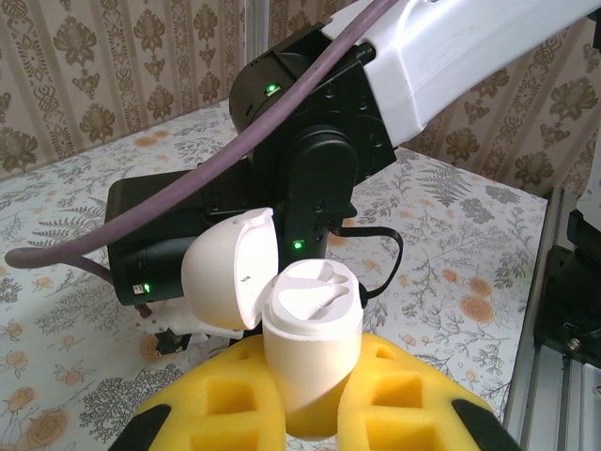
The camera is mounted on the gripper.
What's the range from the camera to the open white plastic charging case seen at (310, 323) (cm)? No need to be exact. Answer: 7
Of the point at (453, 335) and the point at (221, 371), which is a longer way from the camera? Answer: point at (453, 335)
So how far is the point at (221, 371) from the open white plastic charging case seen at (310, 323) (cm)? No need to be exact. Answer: 2
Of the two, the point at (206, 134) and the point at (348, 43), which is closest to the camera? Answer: point at (348, 43)
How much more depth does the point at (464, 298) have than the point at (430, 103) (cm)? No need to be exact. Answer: 27
